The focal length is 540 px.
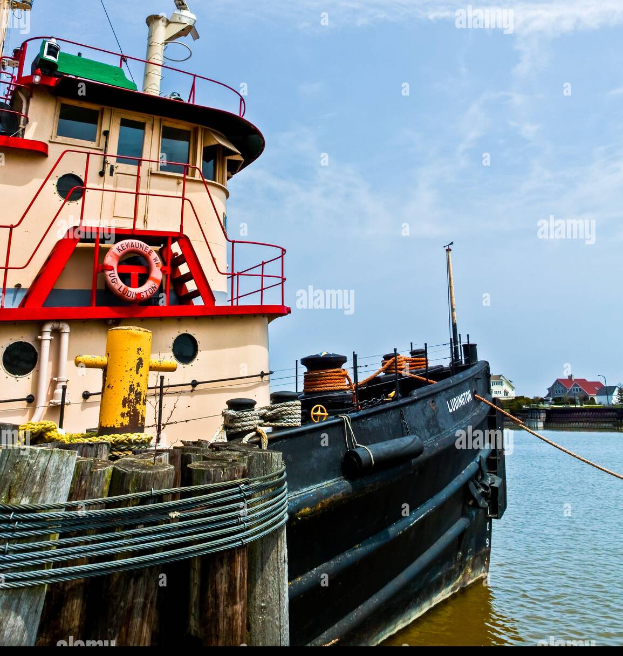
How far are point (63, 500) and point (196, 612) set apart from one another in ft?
3.57

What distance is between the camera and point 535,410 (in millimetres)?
73663

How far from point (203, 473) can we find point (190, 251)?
20.4 ft

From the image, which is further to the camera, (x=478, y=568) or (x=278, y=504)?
(x=478, y=568)

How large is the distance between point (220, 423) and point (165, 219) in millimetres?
3953

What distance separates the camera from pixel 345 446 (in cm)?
573

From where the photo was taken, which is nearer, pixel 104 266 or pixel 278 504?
pixel 278 504

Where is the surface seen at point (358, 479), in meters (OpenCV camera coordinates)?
(0.49, 1.58, 5.68)

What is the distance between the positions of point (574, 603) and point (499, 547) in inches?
149

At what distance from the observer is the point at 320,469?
5373 millimetres

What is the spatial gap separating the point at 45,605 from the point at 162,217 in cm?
780

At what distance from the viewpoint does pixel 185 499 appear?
3.11m

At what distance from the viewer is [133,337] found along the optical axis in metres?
5.44

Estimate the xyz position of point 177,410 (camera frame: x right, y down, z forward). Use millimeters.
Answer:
(-1955, 1205, 8015)

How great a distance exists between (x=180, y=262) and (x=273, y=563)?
670 cm

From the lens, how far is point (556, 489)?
2273 cm

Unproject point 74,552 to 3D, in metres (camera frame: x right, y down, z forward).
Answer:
(-1.20, 1.14, 2.79)

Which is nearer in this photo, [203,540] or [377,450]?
[203,540]

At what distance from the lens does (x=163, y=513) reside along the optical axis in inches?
122

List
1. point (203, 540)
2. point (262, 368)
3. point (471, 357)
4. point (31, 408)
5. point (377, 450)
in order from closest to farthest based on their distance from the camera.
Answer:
point (203, 540), point (377, 450), point (31, 408), point (262, 368), point (471, 357)

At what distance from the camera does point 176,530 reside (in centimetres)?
308

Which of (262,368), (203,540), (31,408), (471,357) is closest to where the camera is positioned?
(203,540)

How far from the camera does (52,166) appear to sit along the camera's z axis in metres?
9.20
